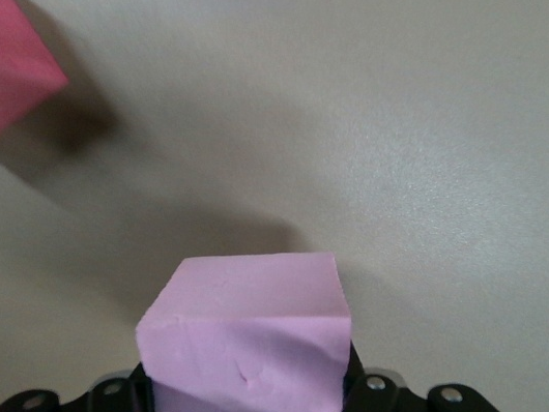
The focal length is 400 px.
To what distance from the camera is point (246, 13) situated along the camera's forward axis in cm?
19.1

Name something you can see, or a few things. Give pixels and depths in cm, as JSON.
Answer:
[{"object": "pink block", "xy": [249, 345], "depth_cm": 11.6}]

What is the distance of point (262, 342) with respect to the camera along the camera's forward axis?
0.116 metres

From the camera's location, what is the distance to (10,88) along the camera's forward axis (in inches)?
6.84

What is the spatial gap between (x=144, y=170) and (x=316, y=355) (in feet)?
0.434

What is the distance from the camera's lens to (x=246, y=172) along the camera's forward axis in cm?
20.2

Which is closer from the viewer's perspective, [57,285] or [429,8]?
[429,8]

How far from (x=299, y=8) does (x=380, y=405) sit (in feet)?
0.560

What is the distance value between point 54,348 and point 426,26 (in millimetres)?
255

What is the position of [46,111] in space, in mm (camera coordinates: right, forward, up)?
(-115, 201, 48)

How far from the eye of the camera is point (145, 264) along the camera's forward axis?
211 mm

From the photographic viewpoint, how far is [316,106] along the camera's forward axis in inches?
7.74

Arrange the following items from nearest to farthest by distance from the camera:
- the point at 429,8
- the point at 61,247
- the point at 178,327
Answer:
the point at 178,327, the point at 429,8, the point at 61,247

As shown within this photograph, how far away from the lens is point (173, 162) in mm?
203

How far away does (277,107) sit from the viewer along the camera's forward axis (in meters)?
0.197

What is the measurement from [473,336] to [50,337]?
228mm

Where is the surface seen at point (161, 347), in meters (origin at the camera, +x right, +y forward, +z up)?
(-0.033, 0.118, -0.041)

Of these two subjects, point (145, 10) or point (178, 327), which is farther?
point (145, 10)
